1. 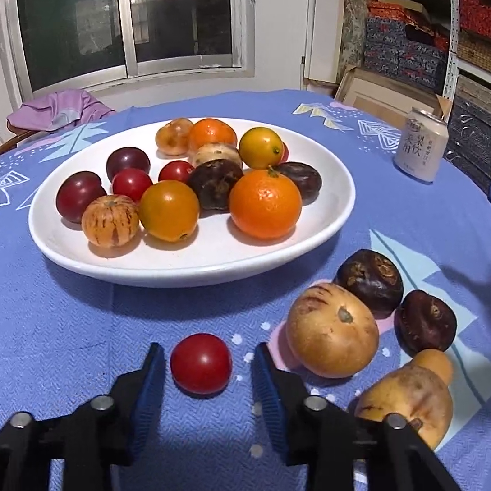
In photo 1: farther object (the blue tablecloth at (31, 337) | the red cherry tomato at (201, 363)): The blue tablecloth
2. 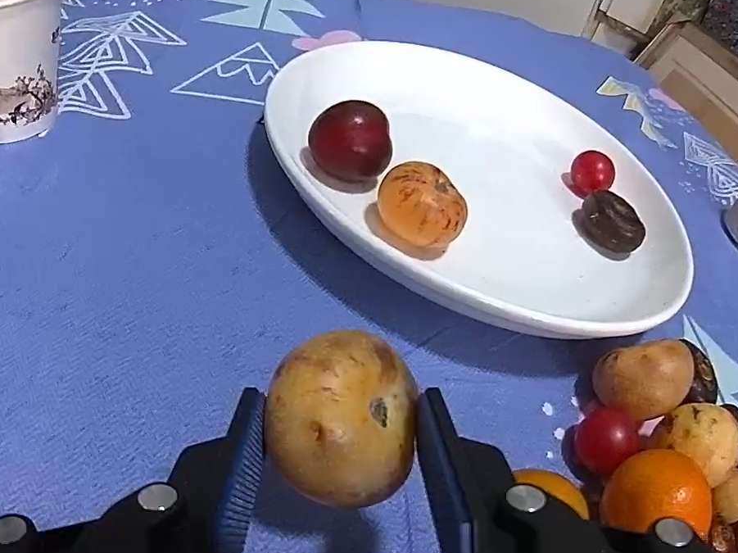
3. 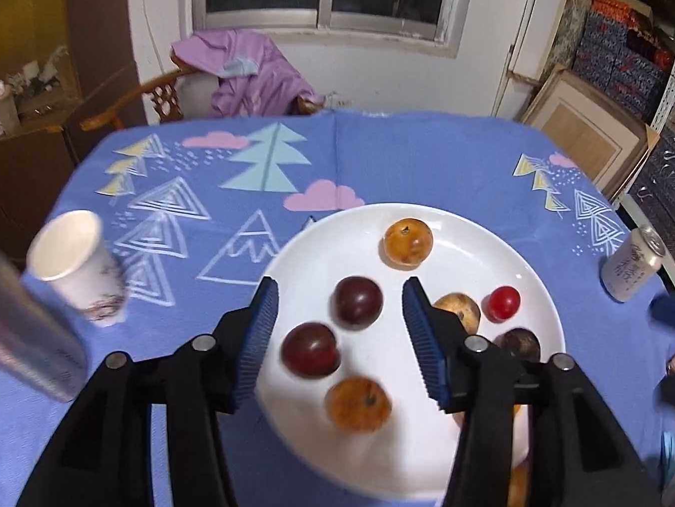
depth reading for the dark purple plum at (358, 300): 212 millimetres
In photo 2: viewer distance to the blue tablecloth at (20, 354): 156 millimetres
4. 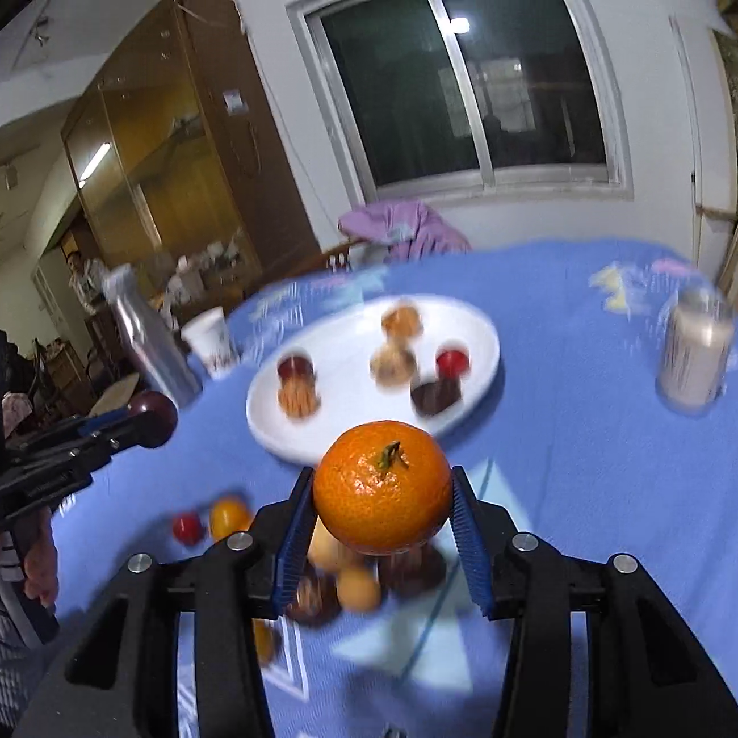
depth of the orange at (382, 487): 98 millimetres
